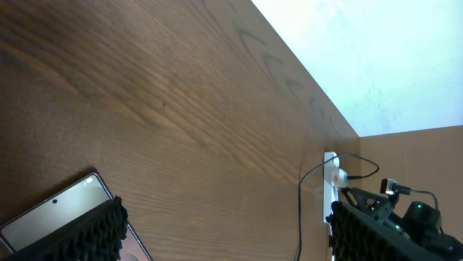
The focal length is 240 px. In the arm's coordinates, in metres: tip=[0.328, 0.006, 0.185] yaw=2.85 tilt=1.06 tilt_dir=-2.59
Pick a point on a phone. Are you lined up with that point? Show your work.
Phone: pixel (87, 193)
Where the gripper would land if lowered straight down: (73, 199)
Error right in the picture ≈ 0.011 m
Error up in the picture ≈ 0.005 m
Picture right, in the arm's axes = (cos(yaw), sin(yaw)) = (cos(2.85), sin(2.85)) = (-0.958, 0.287)
Picture up, in the arm's axes = (-sin(yaw), cos(yaw)) = (-0.287, -0.958)
Move = error right * picture right + error up * picture up = 0.011 * (-0.958, 0.287) + 0.005 * (-0.287, -0.958) = (-0.012, -0.002) m
Goal = tip + move = (0.328, 0.006) + (-0.012, -0.002) = (0.316, 0.004) m
Length of the move = sqrt((-0.012)^2 + (-0.002)^2) = 0.012 m
Lined up (within 0.02 m)? 0.012 < 0.02, so yes
